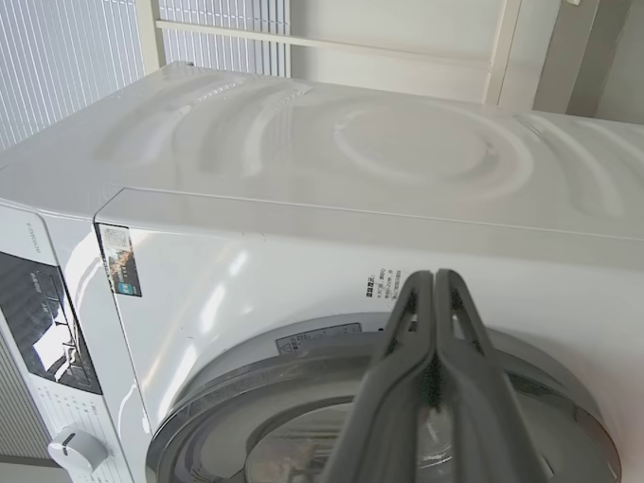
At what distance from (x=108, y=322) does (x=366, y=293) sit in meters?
0.233

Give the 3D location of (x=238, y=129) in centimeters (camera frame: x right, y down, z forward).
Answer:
(-9.4, -12.9, 54.9)

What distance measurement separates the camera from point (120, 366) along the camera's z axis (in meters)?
0.485

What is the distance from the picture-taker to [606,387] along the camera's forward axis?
1.331 ft

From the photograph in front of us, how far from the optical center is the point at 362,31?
1103mm

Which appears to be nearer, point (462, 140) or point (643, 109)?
point (462, 140)

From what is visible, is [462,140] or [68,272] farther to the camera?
[462,140]

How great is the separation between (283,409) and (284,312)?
98 millimetres

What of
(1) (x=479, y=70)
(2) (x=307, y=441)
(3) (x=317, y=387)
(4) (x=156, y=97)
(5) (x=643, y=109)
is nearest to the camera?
(3) (x=317, y=387)

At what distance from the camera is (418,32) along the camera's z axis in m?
1.080

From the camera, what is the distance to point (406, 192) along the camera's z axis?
0.431 m

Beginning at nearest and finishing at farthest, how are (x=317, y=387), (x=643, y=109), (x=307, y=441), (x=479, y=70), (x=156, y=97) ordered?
(x=317, y=387)
(x=307, y=441)
(x=156, y=97)
(x=643, y=109)
(x=479, y=70)

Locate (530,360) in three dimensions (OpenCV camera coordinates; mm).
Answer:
(175, 103, 373)

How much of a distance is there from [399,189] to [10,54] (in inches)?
50.83

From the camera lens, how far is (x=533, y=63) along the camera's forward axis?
1.074 metres

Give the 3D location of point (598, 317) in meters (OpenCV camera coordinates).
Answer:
(0.235, 0.068, 0.364)

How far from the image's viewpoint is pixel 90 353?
483 mm

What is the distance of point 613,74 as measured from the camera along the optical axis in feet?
2.959

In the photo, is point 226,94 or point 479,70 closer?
point 226,94

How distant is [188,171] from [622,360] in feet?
1.436

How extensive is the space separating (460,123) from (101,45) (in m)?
1.028

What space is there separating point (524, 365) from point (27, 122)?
4.826ft

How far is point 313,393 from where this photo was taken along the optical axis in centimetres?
41.8
